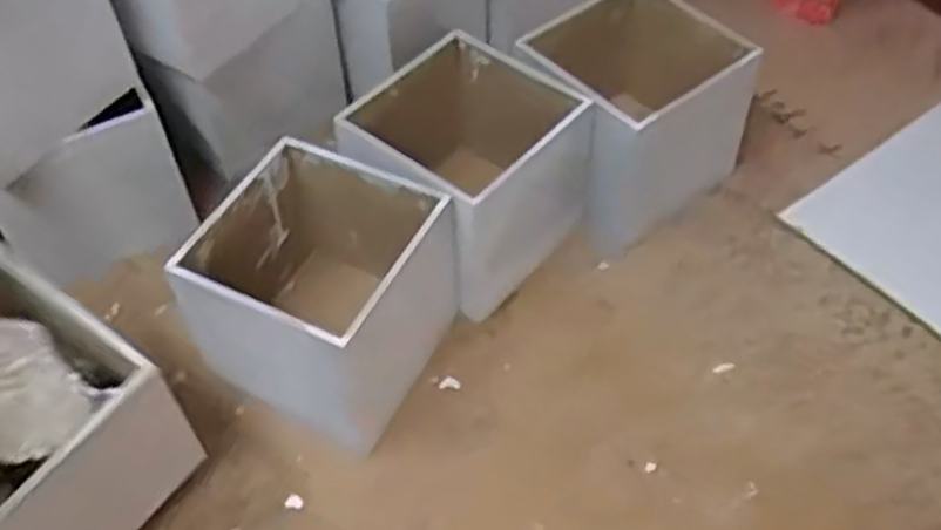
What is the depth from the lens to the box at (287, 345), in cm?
54.2
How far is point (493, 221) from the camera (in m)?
0.54
